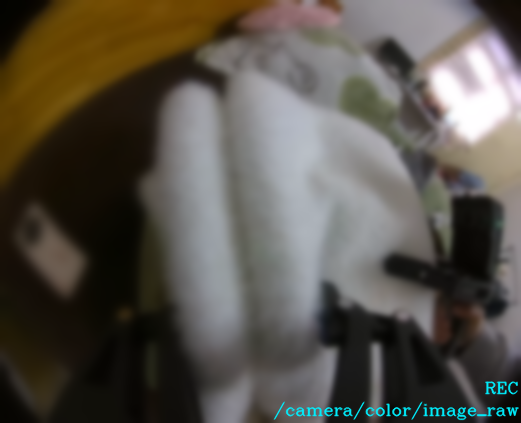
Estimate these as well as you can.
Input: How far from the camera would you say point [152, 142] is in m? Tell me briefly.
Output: Roughly 0.312 m from the viewpoint.
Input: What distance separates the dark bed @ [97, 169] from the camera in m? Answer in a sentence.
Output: The dark bed @ [97, 169] sits about 0.248 m away.
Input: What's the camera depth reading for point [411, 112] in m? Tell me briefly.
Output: Around 1.384 m.
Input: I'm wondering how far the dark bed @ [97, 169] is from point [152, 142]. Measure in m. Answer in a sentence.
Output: That's roughly 0.114 m.
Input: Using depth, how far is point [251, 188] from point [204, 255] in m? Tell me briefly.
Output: Around 0.033 m, point to point.
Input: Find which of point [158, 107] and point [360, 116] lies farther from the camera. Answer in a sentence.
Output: It would be point [360, 116].
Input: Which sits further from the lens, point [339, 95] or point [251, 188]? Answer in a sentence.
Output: Point [339, 95] is the more distant one.
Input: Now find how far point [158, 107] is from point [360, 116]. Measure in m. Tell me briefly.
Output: Somewhere around 0.553 m.
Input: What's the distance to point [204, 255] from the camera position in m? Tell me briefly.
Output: About 0.067 m.
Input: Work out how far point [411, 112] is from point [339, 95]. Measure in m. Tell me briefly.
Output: Approximately 1.715 m.
